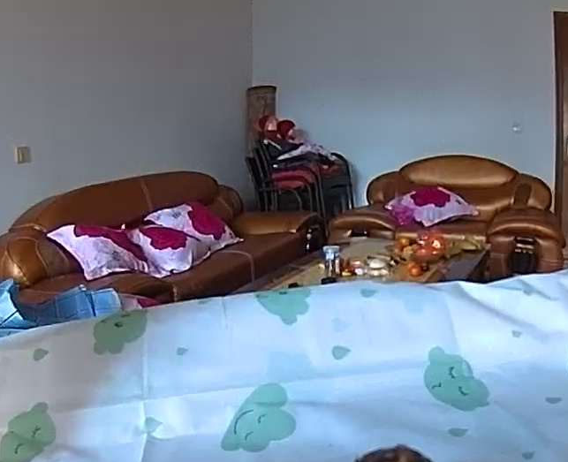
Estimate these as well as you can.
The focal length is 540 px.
- Could you estimate how far the spot at (311,459) is from the camera? Tell me briefly.
- 0.30m or so.
- What's the z-distance of the spot at (377,180) from the camera? Answer in a sentence.
- I'd say 4.10m.
- i need the depth for the spot at (450,306)
Tell me briefly.
- 0.41m from the camera.
